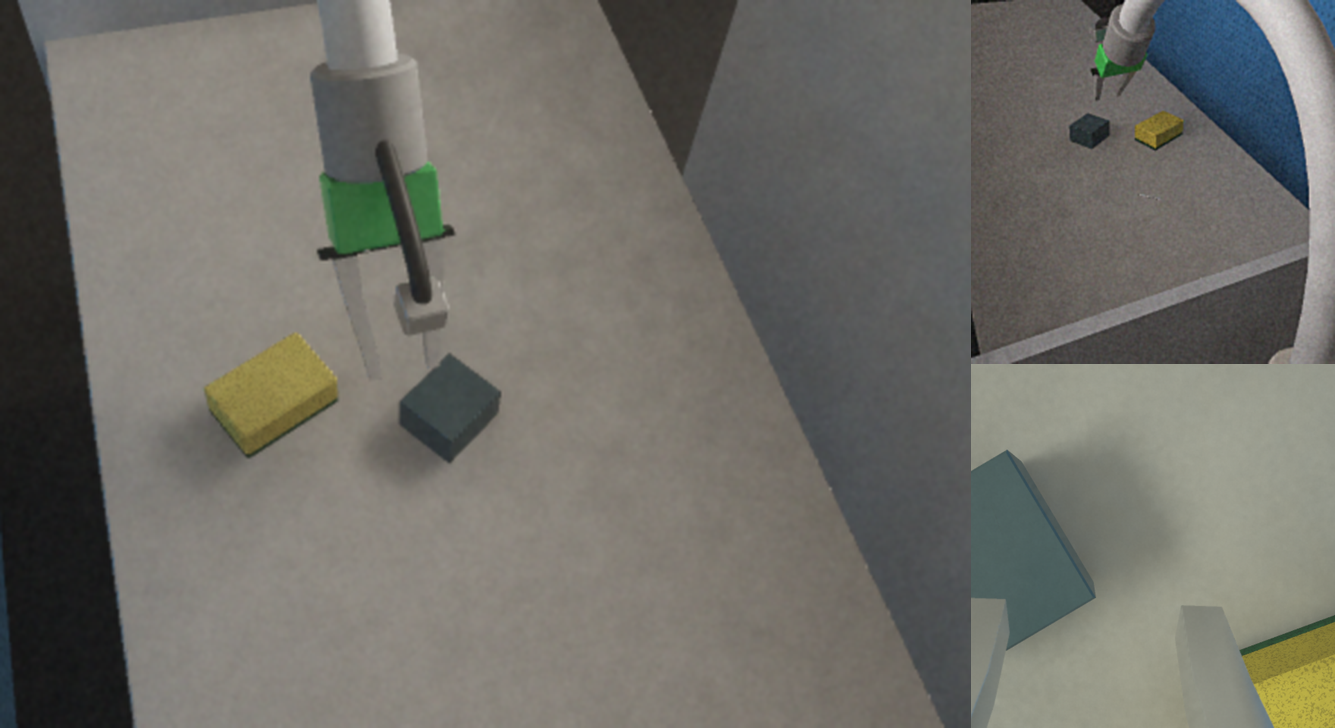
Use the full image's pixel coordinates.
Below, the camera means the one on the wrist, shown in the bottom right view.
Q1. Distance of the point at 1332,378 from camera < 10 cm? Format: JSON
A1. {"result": false}

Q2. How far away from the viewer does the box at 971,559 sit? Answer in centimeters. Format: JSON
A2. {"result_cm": 15.2}

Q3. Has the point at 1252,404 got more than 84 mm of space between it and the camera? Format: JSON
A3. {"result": true}

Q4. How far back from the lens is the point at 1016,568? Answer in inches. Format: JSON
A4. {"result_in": 6.1}

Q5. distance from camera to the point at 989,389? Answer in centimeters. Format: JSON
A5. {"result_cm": 18.5}

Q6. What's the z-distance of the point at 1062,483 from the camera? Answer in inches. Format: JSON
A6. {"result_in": 7.5}

